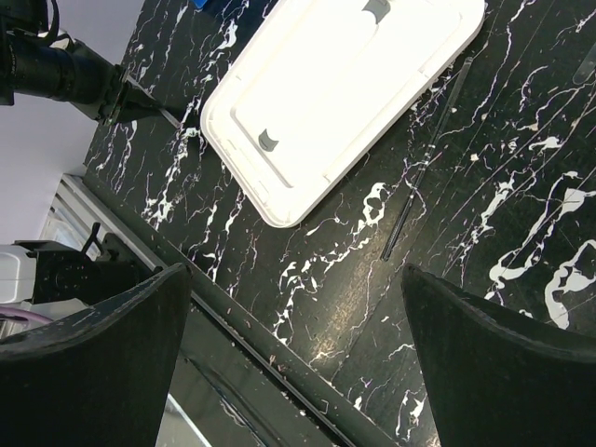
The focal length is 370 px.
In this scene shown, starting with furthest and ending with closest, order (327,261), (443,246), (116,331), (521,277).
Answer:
(327,261) > (443,246) > (521,277) > (116,331)

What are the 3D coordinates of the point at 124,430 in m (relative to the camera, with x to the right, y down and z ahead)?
(-0.046, 0.052, 0.093)

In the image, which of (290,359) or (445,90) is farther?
(290,359)

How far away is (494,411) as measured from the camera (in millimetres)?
80

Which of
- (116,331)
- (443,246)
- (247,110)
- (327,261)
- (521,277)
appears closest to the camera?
(116,331)

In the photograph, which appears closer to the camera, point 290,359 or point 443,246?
point 443,246

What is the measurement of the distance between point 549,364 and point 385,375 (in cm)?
30.2

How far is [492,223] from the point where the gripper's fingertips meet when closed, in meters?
0.225

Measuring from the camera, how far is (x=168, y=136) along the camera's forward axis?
1.768ft

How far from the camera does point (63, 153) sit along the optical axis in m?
0.674

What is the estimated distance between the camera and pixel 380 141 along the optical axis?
14.30 inches

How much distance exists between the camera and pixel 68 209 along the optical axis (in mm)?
669

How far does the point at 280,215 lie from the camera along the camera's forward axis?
405 mm

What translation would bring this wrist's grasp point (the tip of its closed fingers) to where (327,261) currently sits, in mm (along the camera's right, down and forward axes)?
(29, 16, 232)

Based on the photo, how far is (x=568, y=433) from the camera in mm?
62

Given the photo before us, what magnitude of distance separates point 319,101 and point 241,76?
0.399 feet

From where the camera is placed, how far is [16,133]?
60.4 centimetres

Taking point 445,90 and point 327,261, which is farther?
point 327,261

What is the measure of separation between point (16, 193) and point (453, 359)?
31.20 inches

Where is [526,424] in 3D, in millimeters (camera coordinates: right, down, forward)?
(44, 38, 70)

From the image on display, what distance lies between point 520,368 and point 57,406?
8.8cm

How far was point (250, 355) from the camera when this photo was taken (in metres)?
0.428

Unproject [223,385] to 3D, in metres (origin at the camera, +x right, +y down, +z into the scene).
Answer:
(-0.093, 0.189, 0.435)

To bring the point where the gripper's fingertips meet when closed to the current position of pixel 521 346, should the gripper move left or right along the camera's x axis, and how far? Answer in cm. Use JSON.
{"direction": "right", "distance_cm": 4.4}

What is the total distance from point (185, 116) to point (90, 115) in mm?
120

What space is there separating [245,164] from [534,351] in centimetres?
40.0

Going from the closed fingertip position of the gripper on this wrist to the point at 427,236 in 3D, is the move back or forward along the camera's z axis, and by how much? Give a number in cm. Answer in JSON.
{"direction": "forward", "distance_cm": 18.1}
